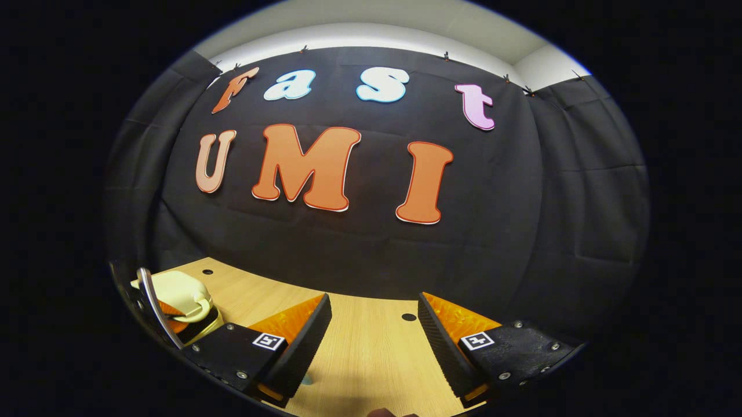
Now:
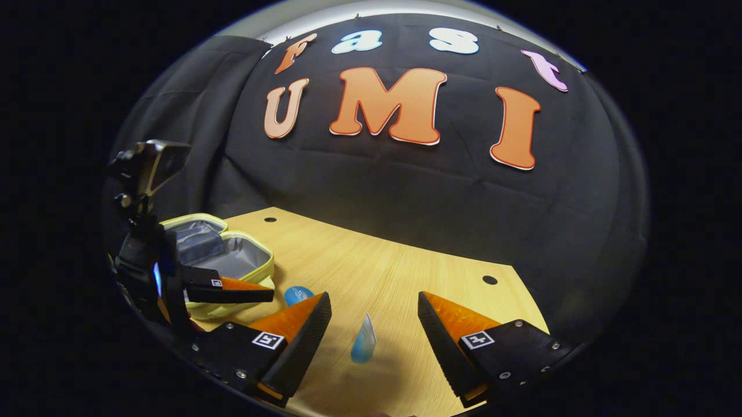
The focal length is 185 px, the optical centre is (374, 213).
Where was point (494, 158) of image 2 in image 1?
[400, 218]
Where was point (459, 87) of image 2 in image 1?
[372, 146]
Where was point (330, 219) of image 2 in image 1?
[260, 273]
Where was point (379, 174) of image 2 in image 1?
[297, 235]
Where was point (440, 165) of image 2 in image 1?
[351, 227]
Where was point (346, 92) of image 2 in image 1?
[267, 153]
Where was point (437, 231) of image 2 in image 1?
[354, 281]
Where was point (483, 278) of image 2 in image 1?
[402, 316]
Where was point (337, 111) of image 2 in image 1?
[258, 173]
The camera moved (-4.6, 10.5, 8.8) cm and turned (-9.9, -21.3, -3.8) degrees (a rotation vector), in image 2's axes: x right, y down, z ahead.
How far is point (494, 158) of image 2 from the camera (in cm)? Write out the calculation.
In image 1: (400, 218)
Lens distortion: too large to triangulate
Depth by eye ≈ 42.3 cm
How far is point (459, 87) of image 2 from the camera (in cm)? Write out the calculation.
In image 1: (372, 146)
Lens distortion: too large to triangulate
Depth by eye ≈ 38.0 cm
